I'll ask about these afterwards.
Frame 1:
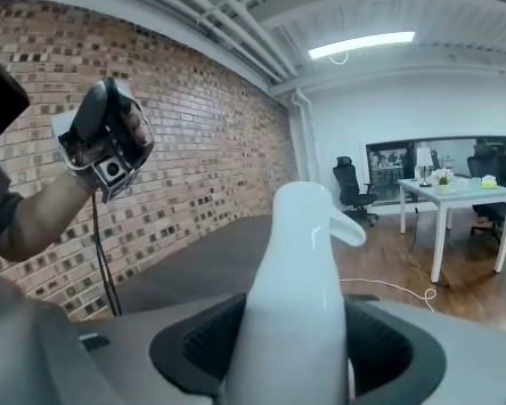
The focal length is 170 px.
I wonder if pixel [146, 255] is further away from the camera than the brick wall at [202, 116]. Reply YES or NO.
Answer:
NO
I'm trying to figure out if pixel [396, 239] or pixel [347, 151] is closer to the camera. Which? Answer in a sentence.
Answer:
Weighing pixel [396, 239] against pixel [347, 151] for camera distance, the nearer is pixel [396, 239].
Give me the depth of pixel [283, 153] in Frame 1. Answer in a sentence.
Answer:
The distance between the lens and pixel [283, 153] in Frame 1 is 2.84 meters.
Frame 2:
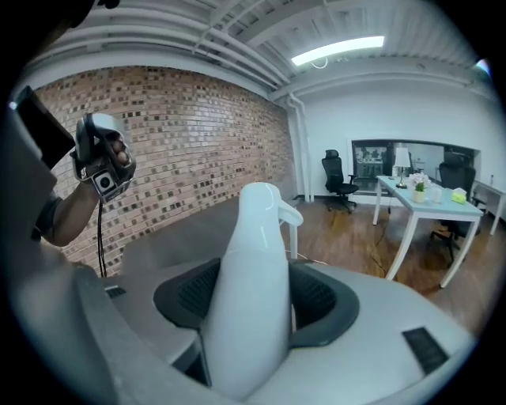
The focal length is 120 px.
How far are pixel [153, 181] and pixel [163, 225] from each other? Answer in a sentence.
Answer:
The distance of pixel [153, 181] from pixel [163, 225] is about 0.40 meters.
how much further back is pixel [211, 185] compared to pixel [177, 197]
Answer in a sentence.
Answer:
Pixel [211, 185] sits deeper in the scene than pixel [177, 197], by 0.27 meters.
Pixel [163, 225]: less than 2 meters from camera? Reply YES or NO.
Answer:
YES
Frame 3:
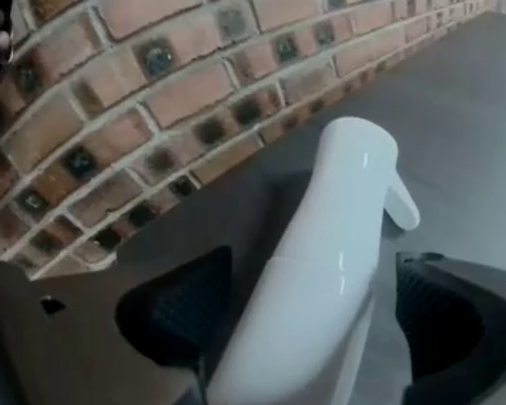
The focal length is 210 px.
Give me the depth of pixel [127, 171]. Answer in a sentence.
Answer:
Pixel [127, 171] has a depth from the camera of 0.29 meters.
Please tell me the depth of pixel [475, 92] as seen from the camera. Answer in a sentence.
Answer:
From where the picture was taken, pixel [475, 92] is about 0.15 meters away.
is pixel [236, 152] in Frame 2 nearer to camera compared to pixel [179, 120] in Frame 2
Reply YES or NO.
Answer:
NO
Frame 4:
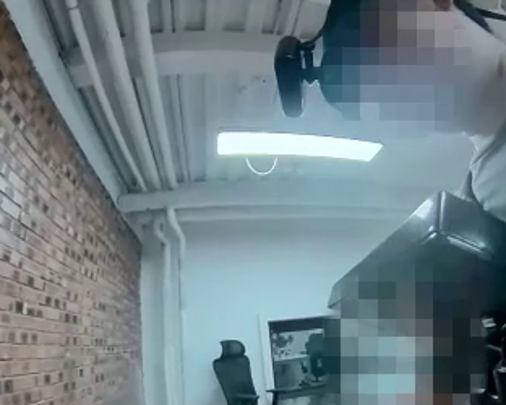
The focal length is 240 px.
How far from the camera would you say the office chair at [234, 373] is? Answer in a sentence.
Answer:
The estimated depth of the office chair at [234, 373] from the camera is 1.86 meters.
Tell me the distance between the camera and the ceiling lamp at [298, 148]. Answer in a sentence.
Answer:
From the viewpoint of this photo, the ceiling lamp at [298, 148] is 1.73 meters away.
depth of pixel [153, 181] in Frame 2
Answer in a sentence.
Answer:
By my estimate, pixel [153, 181] in Frame 2 is 0.86 meters from the camera.
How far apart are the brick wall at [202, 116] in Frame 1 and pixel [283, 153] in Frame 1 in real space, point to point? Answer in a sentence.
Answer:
From the brick wall at [202, 116] in Frame 1 to pixel [283, 153] in Frame 1 it is 1.70 meters.
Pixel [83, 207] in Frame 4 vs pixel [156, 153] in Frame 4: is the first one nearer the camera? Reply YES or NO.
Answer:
YES
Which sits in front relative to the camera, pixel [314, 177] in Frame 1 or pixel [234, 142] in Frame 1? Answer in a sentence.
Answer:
Between pixel [234, 142] in Frame 1 and pixel [314, 177] in Frame 1, the nearer to the camera turns out to be pixel [234, 142] in Frame 1.
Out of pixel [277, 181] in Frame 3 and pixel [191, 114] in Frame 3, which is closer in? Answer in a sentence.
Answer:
Of pixel [277, 181] in Frame 3 and pixel [191, 114] in Frame 3, the one in front from the camera's view is pixel [277, 181] in Frame 3.
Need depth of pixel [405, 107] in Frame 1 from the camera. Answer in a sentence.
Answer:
The depth of pixel [405, 107] in Frame 1 is 2.01 meters.
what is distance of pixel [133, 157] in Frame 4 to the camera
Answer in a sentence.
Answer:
Pixel [133, 157] in Frame 4 is at a depth of 1.89 meters.
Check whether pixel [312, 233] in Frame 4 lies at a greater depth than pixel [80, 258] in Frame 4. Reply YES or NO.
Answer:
YES
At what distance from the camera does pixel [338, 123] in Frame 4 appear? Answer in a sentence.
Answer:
Relative to the camera, pixel [338, 123] in Frame 4 sits at a depth of 2.29 meters.
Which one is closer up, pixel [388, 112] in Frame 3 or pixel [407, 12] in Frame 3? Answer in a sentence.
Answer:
Looking at pixel [388, 112] in Frame 3 and pixel [407, 12] in Frame 3, the camera sits closer to pixel [388, 112] in Frame 3.
